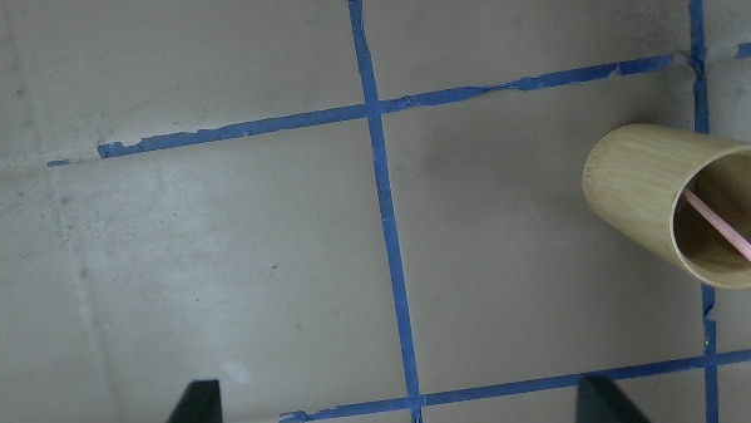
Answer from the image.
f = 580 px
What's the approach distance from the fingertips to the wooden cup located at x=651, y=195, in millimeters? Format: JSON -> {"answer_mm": 174}
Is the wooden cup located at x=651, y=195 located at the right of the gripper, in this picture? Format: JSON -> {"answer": true}
